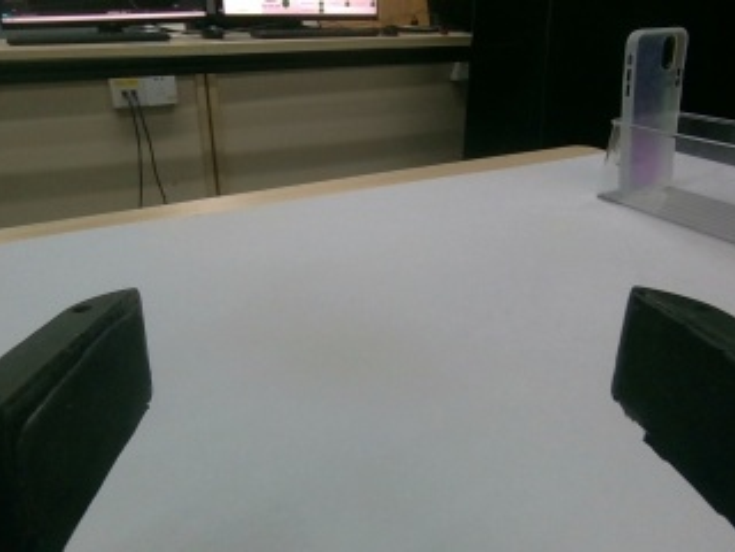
Out of the spot at [653, 270] and the case seen at [651, 109], the one further from the camera is the case seen at [651, 109].
The estimated distance from the case seen at [651, 109] to the spot at [79, 146] is 1311 millimeters.
Comparing the spot at [543, 364] and the spot at [79, 146], the smaller distance from the camera belongs to the spot at [543, 364].
The image puts the spot at [184, 256] at a depth of 359 millimeters.
Comparing the spot at [136, 238] and the spot at [253, 173], the more distant object is the spot at [253, 173].
The spot at [33, 265] has a depth from the camera of 338 millimeters.
Measured point to point, the spot at [136, 238] and the spot at [33, 265] are 75 millimeters apart.
